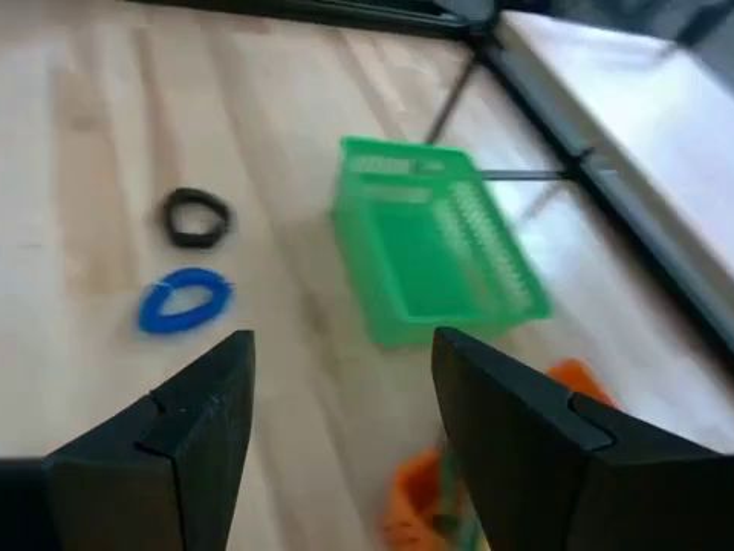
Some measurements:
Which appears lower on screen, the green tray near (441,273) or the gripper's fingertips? The gripper's fingertips
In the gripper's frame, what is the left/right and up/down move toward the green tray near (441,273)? Right 9.0 cm / down 7.7 cm
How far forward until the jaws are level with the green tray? 25.9 cm
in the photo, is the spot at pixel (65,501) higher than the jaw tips No
